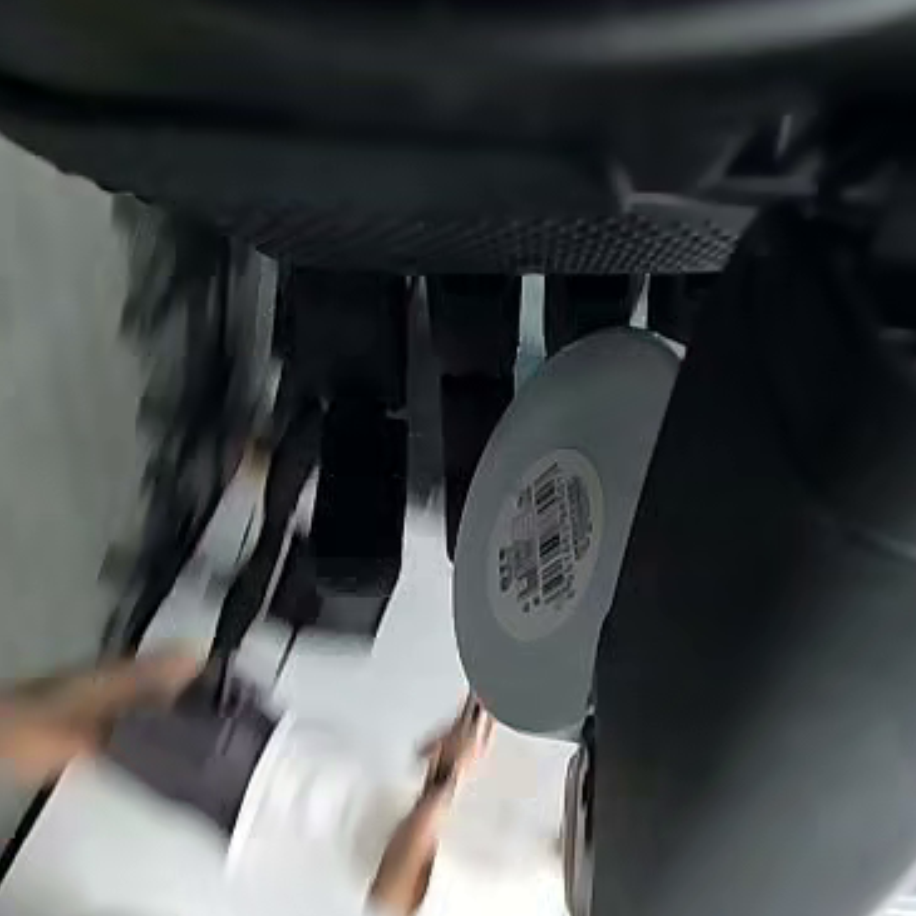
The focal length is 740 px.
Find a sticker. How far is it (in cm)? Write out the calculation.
Pixel: (548, 538)
Endpoints: (523, 641), (565, 452)
Apparent span = sqrt((565 - 523)^2 + (641 - 452)^2) = 194 px
Physical span ≈ 2.7 cm
Depth = focal length * physical span / apparent span = 740 * 2.7 / 194 = 10.3 cm
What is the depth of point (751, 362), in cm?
4.9
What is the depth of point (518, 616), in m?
0.10
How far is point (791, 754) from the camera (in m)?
0.05
